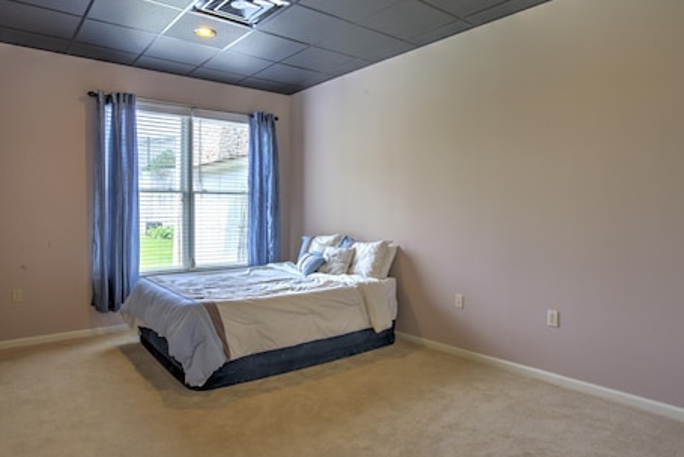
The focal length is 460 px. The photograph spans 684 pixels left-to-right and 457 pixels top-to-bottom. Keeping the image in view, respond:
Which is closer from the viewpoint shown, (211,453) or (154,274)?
(211,453)

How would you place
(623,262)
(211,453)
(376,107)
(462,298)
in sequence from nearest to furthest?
(211,453) < (623,262) < (462,298) < (376,107)

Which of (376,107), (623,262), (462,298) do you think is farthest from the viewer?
(376,107)

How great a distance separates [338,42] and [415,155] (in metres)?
1.21

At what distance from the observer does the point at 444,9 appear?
11.0 feet

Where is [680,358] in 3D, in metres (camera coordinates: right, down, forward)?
(1.96, 0.75, 2.77)

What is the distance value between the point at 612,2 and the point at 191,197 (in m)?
4.17

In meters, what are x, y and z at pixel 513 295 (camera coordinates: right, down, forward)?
(1.29, 0.50, 3.54)

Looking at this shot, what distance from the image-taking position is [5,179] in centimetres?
396

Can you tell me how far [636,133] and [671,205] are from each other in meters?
0.48

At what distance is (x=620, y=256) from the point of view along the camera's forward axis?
9.80 feet

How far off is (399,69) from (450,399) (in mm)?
2912

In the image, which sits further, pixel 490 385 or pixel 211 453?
pixel 490 385

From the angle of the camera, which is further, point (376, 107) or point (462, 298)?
point (376, 107)

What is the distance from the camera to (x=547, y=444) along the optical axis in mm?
2485

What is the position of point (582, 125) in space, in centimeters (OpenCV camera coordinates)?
(161, -69, 312)

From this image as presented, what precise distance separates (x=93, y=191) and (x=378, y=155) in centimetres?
279

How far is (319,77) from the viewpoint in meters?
5.06

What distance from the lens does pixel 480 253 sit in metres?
3.74

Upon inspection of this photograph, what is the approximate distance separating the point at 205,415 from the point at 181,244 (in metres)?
2.68

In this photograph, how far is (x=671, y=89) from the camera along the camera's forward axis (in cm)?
273

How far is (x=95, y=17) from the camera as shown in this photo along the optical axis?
3.40 m

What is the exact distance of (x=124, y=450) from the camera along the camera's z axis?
2.34 metres
